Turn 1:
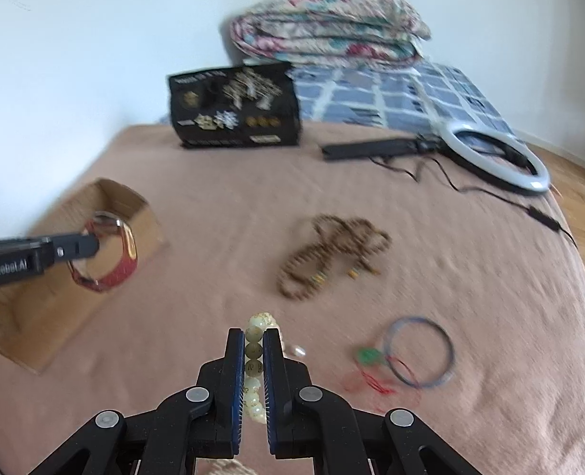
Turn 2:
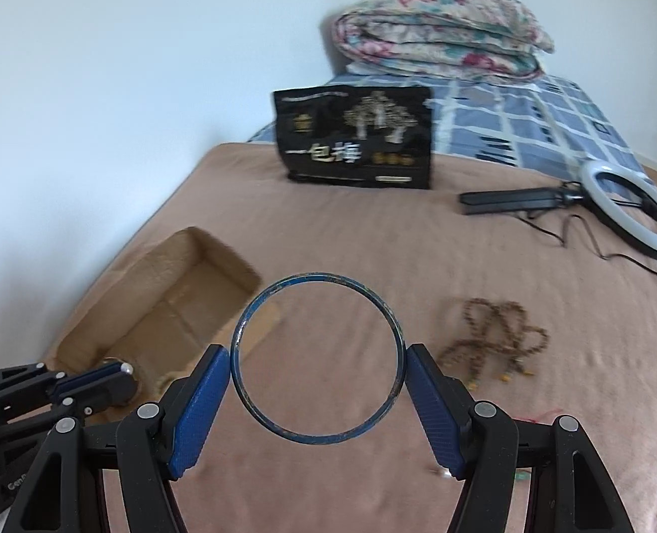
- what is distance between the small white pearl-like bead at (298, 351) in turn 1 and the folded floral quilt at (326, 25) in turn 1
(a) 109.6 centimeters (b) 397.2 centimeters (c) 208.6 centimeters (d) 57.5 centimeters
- (a) 109.6 centimeters
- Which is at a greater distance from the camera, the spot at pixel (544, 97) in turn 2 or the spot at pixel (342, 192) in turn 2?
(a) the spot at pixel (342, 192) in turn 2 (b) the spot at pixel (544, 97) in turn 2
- (b) the spot at pixel (544, 97) in turn 2
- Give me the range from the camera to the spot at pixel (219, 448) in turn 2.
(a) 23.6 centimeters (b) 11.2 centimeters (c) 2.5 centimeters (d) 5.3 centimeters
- (a) 23.6 centimeters
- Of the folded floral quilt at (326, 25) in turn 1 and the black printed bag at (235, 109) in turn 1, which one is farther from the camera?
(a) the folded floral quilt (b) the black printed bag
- (a) the folded floral quilt
